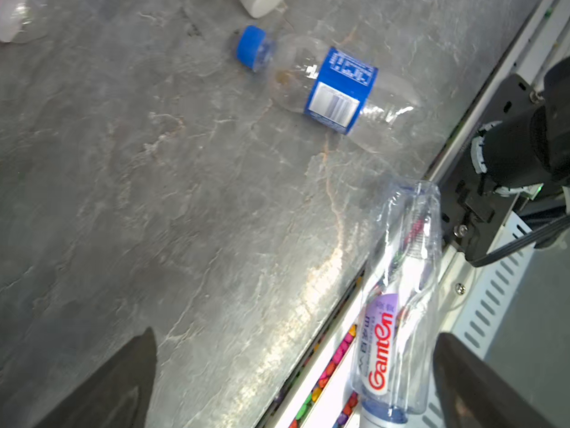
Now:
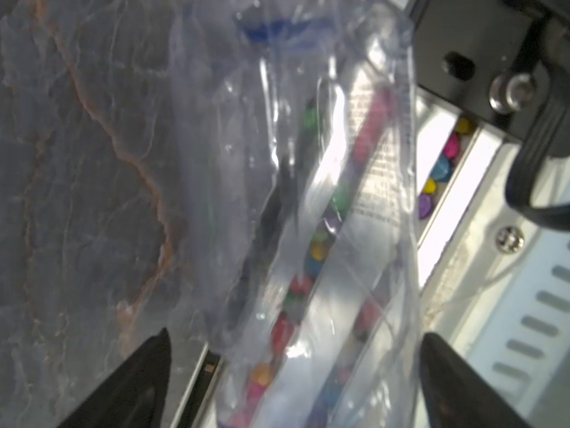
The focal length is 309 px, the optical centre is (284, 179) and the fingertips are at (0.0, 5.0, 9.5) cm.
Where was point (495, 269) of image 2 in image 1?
[455, 302]
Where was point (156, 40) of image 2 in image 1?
[355, 178]
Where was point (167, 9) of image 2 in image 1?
[361, 170]
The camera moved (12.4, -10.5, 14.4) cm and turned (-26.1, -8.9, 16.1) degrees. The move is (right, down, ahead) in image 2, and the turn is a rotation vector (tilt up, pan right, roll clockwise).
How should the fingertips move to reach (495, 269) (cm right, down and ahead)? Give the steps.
Match in image 1: (455, 302)
Lens distortion: small
Corrected for the turn = (455, 302) rotated by (26.1, 8.9, -16.1) degrees = (526, 100)
Parallax in y = 100 - 269 = -169 px
Pixels from centre = 100 - 179 = -79 px
Depth = (focal length * move down - pixels from centre * move ahead) / parallax = (309 * (-10.5) - (-79) * 14.4) / (-169) = (-3244.5 - (-1137.6)) / (-169) = -2106.9 / (-169) = 12.5 cm
Right of the camera: about 8.6 cm
Down from the camera: about 3.4 cm
Offset = (right, down, depth) - fingertips = (8.6, 3.4, 12.5) - (0.0, 5.0, 9.5) = (8.6, -1.6, 3.0) cm
Would closing now pinch that exact spot? no
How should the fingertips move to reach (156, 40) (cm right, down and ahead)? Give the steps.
Match in image 1: (355, 178)
Lens distortion: small
Corrected for the turn = (355, 178) rotated by (26.1, 8.9, -16.1) degrees = (396, -9)
Parallax in x = 396 - 156 = 240 px
Pixels from centre = 396 - 284 = 112 px
Depth = (focal length * move right - pixels from centre * move ahead) / parallax = (309 * 12.4 - 112 * 14.4) / 240 = (3831.6 - 1612.8) / 240 = 2218.8 / 240 = 9.2 cm
Right of the camera: about -3.9 cm
Down from the camera: about -3.9 cm
Offset = (right, down, depth) - fingertips = (-3.9, -3.9, 9.2) - (0.0, 5.0, 9.5) = (-3.9, -8.9, -0.3) cm
Would closing now pinch that exact spot? no
